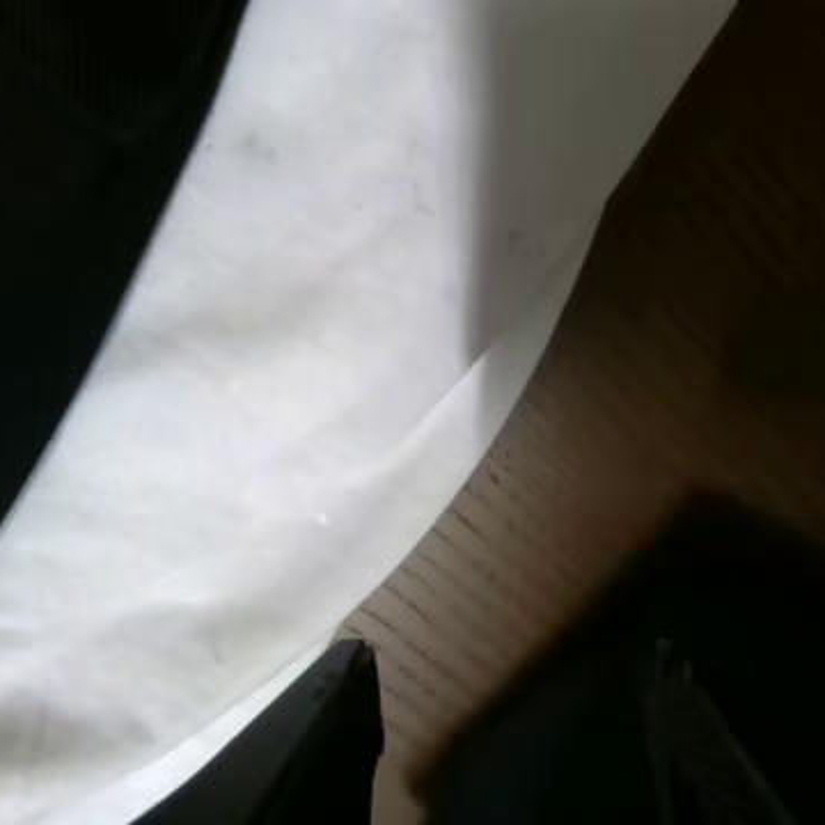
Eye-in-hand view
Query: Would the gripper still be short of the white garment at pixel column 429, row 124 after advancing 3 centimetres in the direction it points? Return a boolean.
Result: True
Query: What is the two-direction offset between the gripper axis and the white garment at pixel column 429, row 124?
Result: Left by 1.2 centimetres and up by 6.2 centimetres
